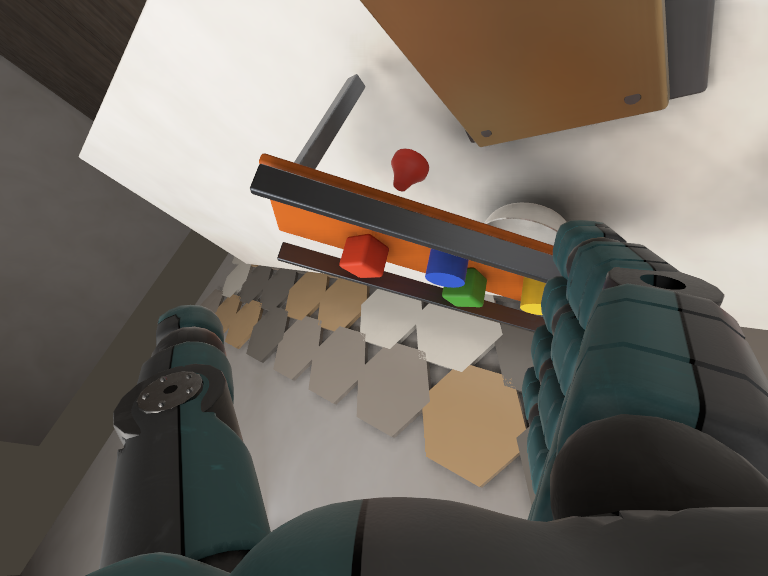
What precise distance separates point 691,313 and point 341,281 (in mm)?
1517

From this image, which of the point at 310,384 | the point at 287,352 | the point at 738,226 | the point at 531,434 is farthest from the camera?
the point at 287,352

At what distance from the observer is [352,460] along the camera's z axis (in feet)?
3.53

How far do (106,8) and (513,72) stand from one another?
8.747 feet

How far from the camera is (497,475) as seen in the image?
0.82 meters

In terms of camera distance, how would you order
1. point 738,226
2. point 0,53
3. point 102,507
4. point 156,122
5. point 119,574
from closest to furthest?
point 119,574
point 738,226
point 156,122
point 102,507
point 0,53

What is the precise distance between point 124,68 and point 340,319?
1.04m

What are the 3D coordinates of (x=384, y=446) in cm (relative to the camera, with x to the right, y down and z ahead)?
(0.2, 49.7, 103.5)

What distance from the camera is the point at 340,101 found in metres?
0.33

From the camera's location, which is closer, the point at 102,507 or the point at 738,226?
the point at 738,226

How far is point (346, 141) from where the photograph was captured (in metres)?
0.49

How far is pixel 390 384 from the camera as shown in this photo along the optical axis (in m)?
1.11

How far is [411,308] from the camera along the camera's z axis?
1.22m

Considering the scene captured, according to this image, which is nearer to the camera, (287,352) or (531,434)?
(531,434)

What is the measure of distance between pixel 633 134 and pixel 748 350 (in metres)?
0.33

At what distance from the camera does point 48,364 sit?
3.34 metres

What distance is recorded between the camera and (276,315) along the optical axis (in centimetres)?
175.0

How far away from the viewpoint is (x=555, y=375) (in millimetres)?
141

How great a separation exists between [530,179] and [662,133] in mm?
131

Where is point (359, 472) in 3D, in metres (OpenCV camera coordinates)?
(-0.077, 0.581, 1.041)

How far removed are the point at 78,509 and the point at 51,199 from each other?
2891mm

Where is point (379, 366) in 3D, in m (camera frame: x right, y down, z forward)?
(-0.016, 0.279, 1.176)

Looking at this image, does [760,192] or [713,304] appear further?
[760,192]
